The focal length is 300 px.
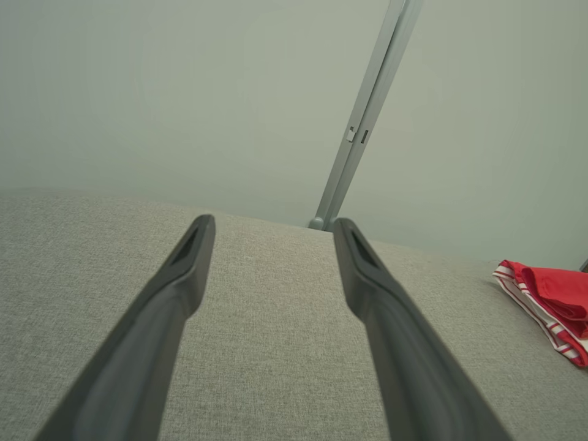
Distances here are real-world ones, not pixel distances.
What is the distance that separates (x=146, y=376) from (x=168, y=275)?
0.026 meters

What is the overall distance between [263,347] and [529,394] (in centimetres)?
25.3

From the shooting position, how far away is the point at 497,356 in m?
0.323

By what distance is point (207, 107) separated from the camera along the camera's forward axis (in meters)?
0.555

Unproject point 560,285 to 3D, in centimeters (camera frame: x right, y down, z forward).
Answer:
(33.3, 8.2, 40.1)

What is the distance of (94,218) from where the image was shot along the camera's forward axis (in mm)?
323

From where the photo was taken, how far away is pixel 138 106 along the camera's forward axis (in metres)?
0.534

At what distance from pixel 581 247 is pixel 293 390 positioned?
100.6cm

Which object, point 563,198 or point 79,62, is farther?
point 563,198

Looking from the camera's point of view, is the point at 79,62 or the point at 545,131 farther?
the point at 545,131

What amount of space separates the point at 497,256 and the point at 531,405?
64.3 centimetres

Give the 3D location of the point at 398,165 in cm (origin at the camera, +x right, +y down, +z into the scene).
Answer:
(22.2, -12.0, 67.3)

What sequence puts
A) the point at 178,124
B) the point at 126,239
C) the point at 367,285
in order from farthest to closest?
the point at 178,124, the point at 126,239, the point at 367,285

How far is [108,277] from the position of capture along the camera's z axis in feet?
0.852

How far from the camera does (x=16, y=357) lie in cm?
18.2

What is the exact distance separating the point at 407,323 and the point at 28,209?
1.315 ft

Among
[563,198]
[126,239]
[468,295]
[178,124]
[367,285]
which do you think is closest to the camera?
[367,285]

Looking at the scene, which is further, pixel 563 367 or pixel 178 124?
pixel 178 124

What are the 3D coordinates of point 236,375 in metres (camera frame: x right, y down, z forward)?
(-0.043, 0.114, 0.222)

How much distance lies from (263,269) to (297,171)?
360mm

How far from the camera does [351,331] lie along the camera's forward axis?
29.0 cm

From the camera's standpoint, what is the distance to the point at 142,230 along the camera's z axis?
0.328m

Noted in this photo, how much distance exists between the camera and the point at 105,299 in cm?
23.9
